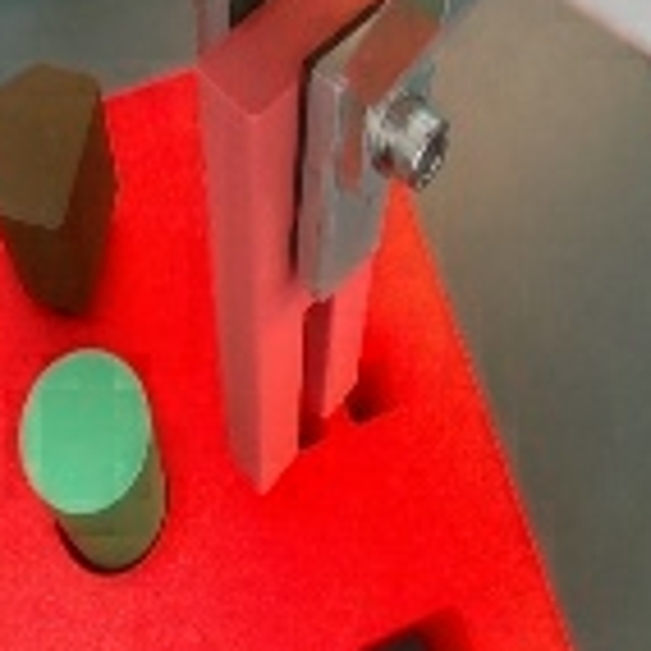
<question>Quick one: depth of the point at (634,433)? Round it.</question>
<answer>Maybe 30 cm.</answer>
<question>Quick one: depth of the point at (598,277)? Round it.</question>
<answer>Maybe 32 cm.</answer>
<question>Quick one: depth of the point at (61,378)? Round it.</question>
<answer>Maybe 18 cm.</answer>
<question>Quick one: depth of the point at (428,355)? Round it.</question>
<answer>Maybe 25 cm.</answer>
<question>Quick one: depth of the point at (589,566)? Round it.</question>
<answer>Maybe 28 cm.</answer>
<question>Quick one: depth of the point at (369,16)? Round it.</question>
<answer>Maybe 12 cm.</answer>
